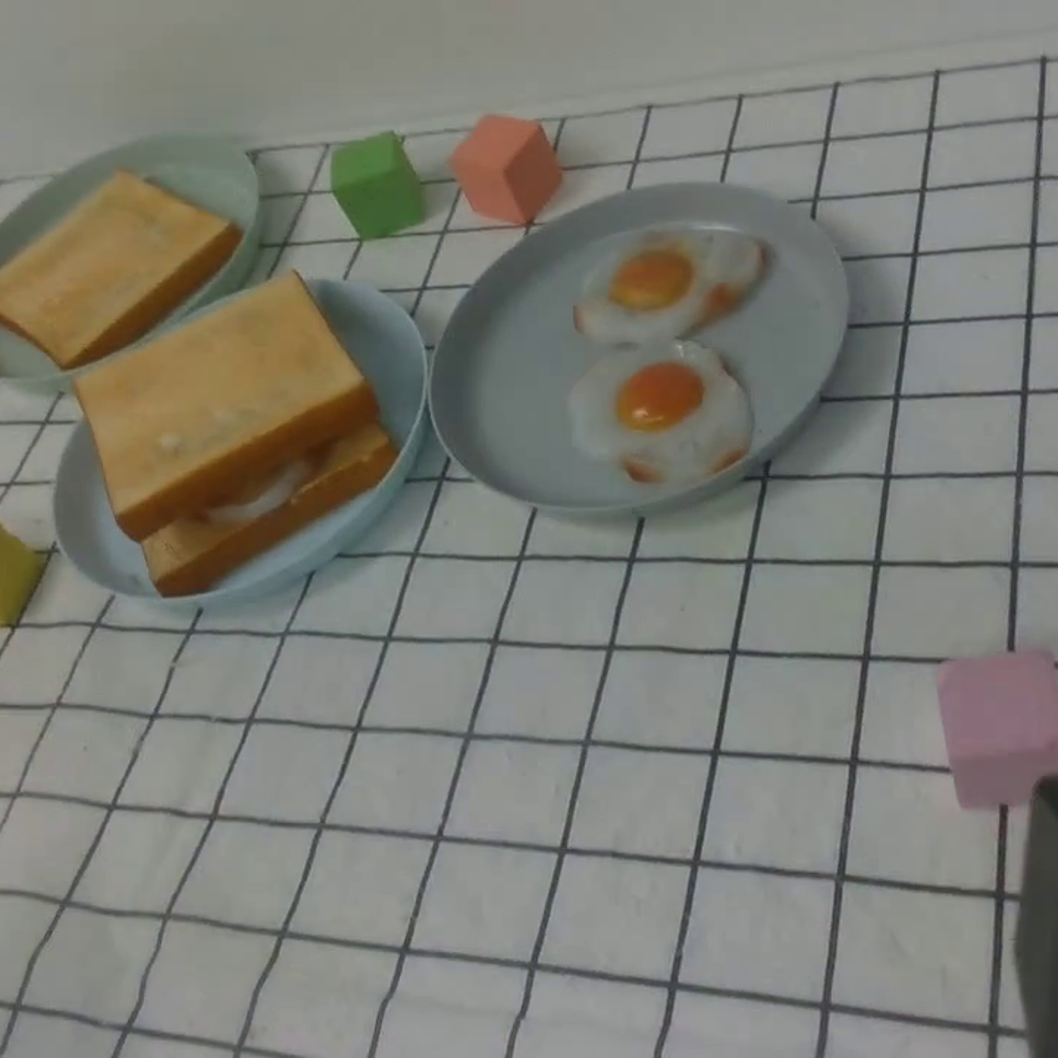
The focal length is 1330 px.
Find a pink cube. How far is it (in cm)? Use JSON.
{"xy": [1005, 728], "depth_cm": 39.2}
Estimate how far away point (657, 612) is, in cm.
50.2
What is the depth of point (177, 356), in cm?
61.2
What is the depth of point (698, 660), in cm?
48.3
